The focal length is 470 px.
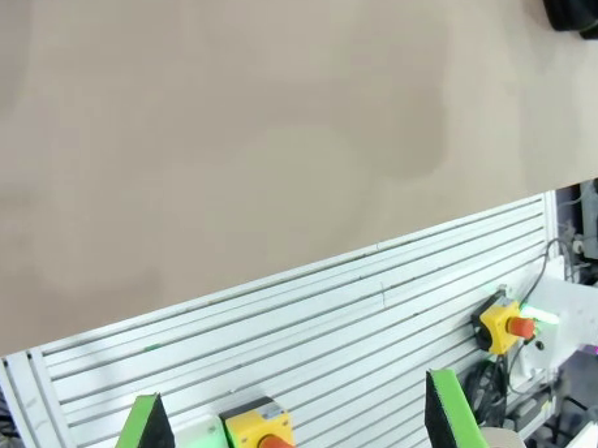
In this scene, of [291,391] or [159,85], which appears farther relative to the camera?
[291,391]

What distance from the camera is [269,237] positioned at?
0.435 metres

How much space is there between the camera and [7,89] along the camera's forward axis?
30.9 cm

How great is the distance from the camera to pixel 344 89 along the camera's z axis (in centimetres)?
47.3

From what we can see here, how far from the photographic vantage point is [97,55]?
345 millimetres

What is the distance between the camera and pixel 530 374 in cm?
88.8

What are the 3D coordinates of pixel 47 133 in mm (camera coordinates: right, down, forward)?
(-195, -74, 329)

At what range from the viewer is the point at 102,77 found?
1.144 feet

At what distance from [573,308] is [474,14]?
0.564 meters

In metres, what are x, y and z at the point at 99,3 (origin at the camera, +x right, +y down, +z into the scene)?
(-0.164, -0.187, 0.341)

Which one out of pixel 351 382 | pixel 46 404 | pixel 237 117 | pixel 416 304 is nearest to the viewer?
pixel 237 117

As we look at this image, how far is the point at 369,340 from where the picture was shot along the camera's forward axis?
688mm

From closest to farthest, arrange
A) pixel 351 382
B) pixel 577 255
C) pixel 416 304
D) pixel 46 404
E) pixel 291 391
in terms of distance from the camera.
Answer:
pixel 46 404 → pixel 291 391 → pixel 351 382 → pixel 416 304 → pixel 577 255

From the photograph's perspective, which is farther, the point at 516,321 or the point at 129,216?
the point at 516,321

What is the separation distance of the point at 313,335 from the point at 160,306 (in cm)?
29.9

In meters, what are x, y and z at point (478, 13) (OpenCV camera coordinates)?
(0.250, -0.297, 0.587)

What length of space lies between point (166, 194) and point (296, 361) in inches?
13.28

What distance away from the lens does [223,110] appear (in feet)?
1.332

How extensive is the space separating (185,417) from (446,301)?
0.468 metres

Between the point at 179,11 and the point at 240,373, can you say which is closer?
the point at 179,11

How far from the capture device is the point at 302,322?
0.626m

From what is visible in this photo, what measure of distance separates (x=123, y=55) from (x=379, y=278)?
47.9 centimetres

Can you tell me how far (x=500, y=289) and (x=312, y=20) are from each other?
2.109 feet
